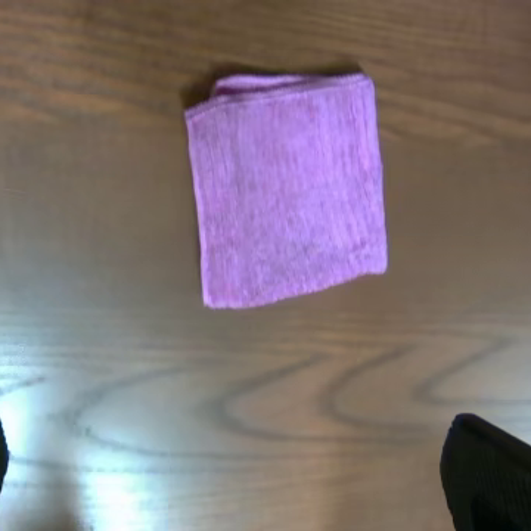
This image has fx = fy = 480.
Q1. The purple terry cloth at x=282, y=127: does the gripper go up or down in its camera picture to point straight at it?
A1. Up.

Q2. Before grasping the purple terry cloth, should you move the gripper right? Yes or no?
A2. Yes.

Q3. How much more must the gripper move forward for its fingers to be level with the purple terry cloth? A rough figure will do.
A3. 28 cm.

